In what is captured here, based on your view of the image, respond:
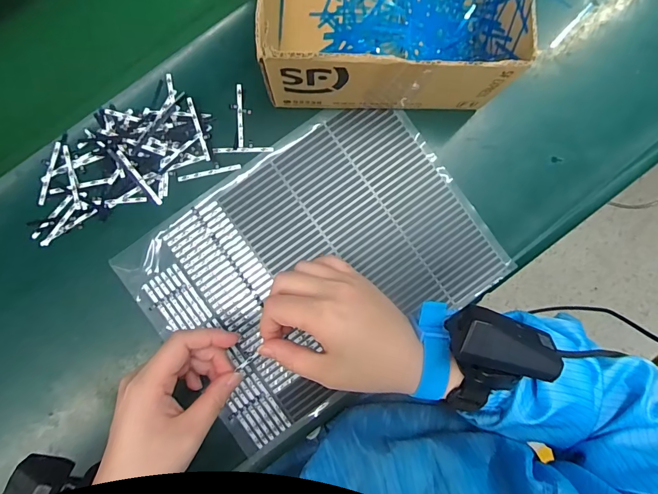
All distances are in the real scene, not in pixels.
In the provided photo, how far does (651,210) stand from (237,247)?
1.28m

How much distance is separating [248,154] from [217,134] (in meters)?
0.03

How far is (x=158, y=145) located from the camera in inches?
14.53

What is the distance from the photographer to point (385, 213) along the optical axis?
1.248 ft

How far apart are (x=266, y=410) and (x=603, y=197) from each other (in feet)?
1.26

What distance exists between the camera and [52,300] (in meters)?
0.39

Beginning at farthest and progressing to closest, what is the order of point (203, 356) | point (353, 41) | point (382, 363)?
point (353, 41) → point (203, 356) → point (382, 363)

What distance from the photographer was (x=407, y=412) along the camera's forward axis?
0.37 metres

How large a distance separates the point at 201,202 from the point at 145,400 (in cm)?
18.0

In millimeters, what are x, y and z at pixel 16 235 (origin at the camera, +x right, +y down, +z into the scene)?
(-294, -11, 372)

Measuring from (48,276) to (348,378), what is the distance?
0.31 meters

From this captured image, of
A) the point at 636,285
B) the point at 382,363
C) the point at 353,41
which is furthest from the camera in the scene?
the point at 636,285

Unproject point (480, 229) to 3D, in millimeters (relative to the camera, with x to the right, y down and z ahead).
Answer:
(147, -17, 382)

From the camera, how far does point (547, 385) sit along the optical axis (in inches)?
10.68

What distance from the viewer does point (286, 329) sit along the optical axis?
31.0cm

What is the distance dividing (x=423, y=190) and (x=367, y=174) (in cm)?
5.7

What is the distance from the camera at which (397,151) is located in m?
0.38

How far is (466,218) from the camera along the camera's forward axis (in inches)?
15.06

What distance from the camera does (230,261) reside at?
374mm

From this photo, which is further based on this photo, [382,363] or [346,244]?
[346,244]

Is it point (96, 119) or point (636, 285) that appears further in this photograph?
point (636, 285)

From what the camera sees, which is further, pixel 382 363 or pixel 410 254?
pixel 410 254

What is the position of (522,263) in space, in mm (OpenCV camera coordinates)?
(186, 16, 381)
